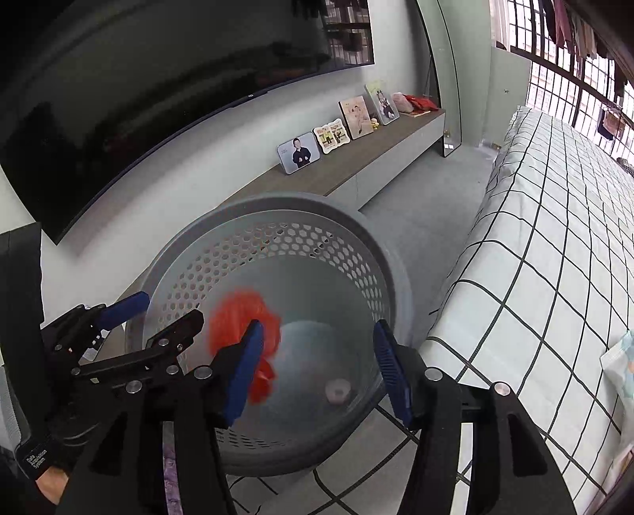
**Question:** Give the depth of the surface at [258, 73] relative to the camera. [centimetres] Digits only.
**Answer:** 56.3

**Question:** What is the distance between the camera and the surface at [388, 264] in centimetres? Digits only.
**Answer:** 17.8

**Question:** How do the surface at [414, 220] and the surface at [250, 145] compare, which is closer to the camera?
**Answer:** surface at [250, 145]

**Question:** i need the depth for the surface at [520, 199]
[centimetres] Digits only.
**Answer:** 16.5

